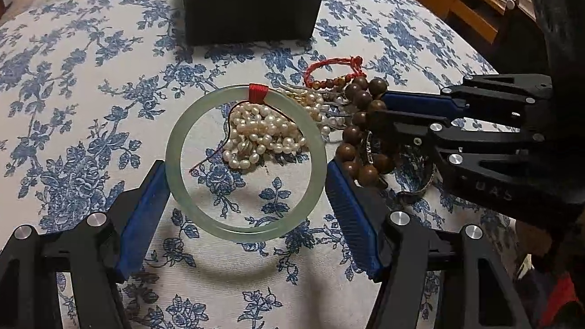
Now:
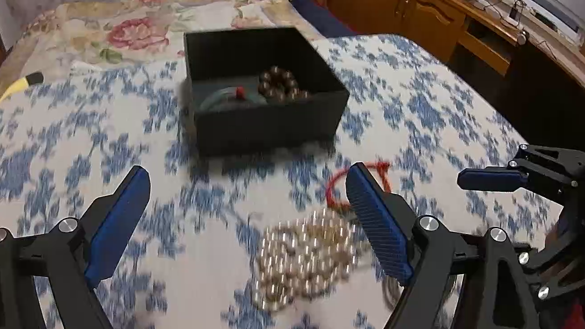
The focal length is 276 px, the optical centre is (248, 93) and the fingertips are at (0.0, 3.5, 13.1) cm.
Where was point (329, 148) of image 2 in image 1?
[306, 46]
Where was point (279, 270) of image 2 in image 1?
[250, 126]
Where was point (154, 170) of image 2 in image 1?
[144, 54]
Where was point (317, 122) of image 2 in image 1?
[293, 17]
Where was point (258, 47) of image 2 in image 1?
out of view
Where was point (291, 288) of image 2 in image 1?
[262, 145]
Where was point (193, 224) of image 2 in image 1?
[174, 92]
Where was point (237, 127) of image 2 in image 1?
[220, 11]
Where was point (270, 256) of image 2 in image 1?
[243, 116]
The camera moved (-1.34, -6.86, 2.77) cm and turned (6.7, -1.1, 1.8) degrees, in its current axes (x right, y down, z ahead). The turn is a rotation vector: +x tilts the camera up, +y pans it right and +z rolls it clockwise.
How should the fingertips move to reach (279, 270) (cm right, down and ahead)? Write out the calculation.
Match in image 1: (250, 126)
Lens distortion: too large to triangulate
Estimated depth ≈ 14.4 cm
Right of the camera ≈ 1.9 cm
Down from the camera ≈ 10.9 cm
From the fingertips = (right, down, depth) - fingertips = (1.9, 10.9, 14.4) - (0.0, 3.5, 13.1) = (1.9, 7.4, 1.3) cm
Between the fingers? no
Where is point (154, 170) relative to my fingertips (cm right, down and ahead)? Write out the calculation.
Match in image 1: (144, 54)
Lens distortion: too large to triangulate
Estimated depth ≈ 21.4 cm
Right of the camera ≈ -7.8 cm
Down from the camera ≈ 6.4 cm
From the fingertips = (right, down, depth) - fingertips = (-7.8, 6.4, 21.4) - (0.0, 3.5, 13.1) = (-7.8, 2.9, 8.3) cm
Between the fingers? no
